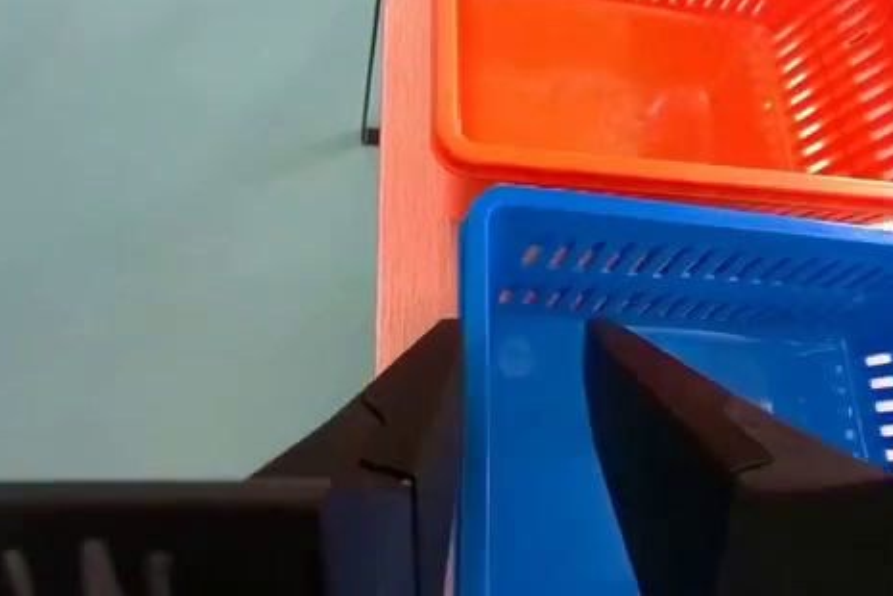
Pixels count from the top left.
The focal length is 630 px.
How much should the end effector move right or left, up or down, and forward or back to get to the orange basket at (696, 56) in centimetres? -> right by 7.1 / up by 4.0 / forward by 15.3
Estimate the left/right move needed to align the gripper with the blue basket at (888, 333). [centimetres] -> right by 11.0
How far must you still advance to be level with the blue basket at (888, 333) in centimetres? Digits only. -> 6.9
